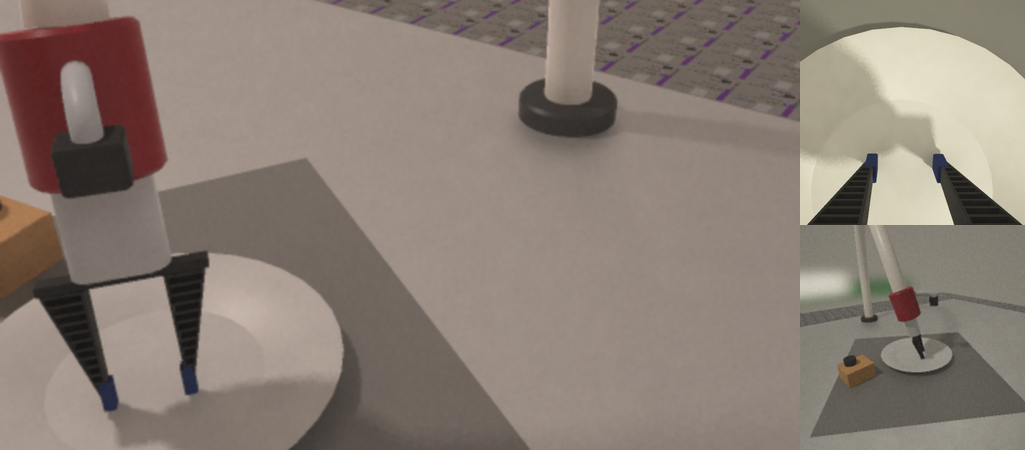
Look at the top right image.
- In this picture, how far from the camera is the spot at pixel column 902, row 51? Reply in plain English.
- Roughly 152 mm from the viewpoint.
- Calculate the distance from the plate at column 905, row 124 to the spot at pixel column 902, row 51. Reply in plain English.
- That's roughly 52 mm.
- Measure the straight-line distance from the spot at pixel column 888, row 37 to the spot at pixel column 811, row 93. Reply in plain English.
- Roughly 66 mm.
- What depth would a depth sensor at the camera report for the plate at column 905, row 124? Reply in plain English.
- The camera is 161 mm from the plate at column 905, row 124.
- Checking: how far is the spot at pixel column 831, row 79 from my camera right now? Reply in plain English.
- It's 150 mm away.
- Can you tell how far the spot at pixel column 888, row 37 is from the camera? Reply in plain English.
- The camera is 150 mm from the spot at pixel column 888, row 37.
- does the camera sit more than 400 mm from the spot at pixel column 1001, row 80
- no
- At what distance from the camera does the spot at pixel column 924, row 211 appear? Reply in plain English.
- The depth is 160 mm.
